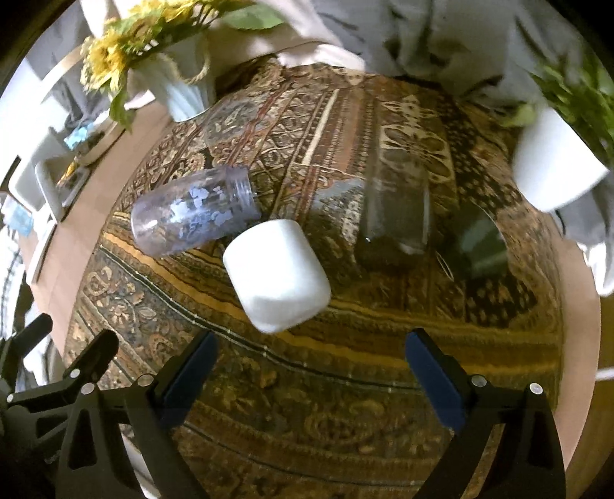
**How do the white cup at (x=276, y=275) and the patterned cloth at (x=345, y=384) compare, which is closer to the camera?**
the white cup

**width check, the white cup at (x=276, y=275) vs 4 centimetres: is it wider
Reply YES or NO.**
YES

